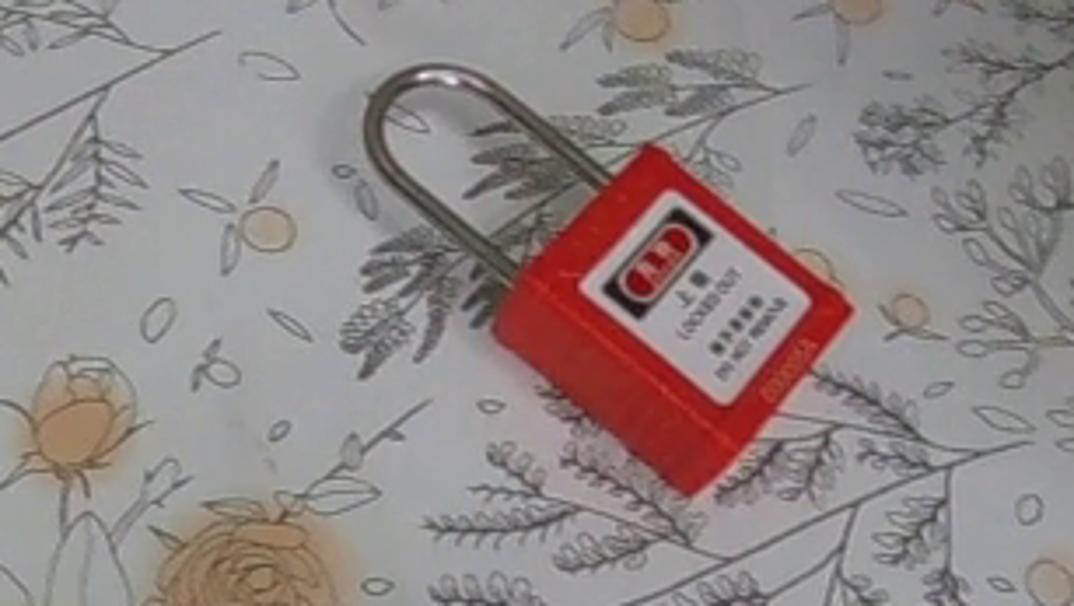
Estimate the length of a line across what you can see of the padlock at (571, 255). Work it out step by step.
True span ≈ 4.2 cm
Opposite edges: (502, 342), (658, 149)
Apparent span = sqrt((658 - 502)^2 + (342 - 149)^2) = 248 px
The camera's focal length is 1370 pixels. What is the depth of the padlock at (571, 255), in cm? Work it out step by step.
Depth = focal length * true span / apparent span = 1370 * 4.2 / 248 = 23.2 cm
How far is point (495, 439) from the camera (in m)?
0.23
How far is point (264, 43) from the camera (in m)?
0.25
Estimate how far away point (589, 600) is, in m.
0.22
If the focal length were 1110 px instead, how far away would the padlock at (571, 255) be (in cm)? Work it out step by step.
Depth = focal length * true span / apparent span = 1110 * 4.2 / 248 = 18.8 cm
